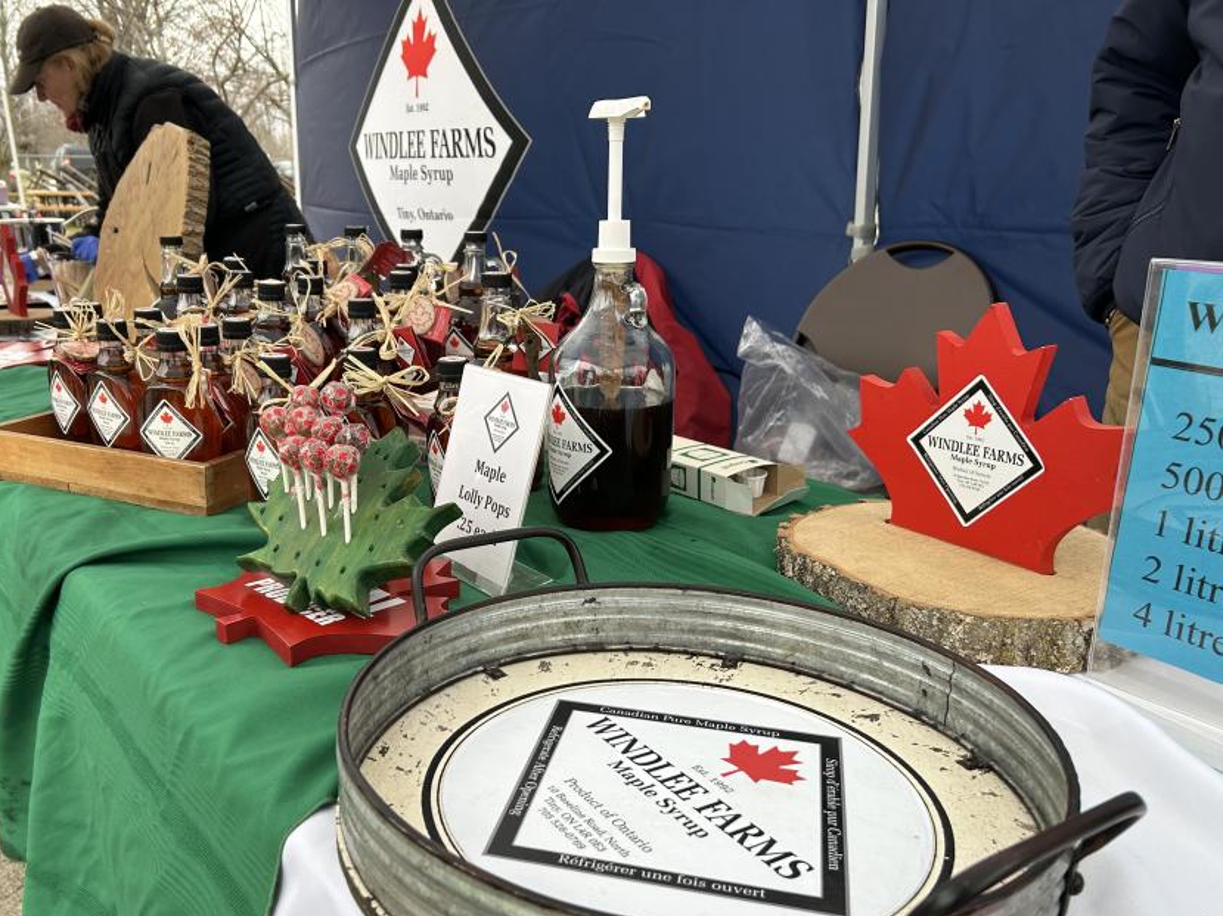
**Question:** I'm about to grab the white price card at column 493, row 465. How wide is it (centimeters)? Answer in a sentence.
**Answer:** The estimated width of the white price card at column 493, row 465 is 8.6 centimeters.

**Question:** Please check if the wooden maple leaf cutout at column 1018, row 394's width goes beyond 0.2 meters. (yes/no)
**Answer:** Yes.

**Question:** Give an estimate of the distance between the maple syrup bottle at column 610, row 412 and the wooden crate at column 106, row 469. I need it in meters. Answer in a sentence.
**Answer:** The maple syrup bottle at column 610, row 412 and the wooden crate at column 106, row 469 sit about 0.648 meters from each other.

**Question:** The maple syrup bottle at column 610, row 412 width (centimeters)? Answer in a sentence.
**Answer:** Edge to edge, the maple syrup bottle at column 610, row 412 spans 13.2 centimeters.

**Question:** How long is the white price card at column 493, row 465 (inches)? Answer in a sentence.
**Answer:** The actual length of the white price card at column 493, row 465 is close to 8.4 inches.

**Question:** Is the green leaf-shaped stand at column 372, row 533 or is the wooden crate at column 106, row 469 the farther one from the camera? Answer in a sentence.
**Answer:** Of the green leaf-shaped stand at column 372, row 533 and the wooden crate at column 106, row 469, the one with the larger depth is the wooden crate.

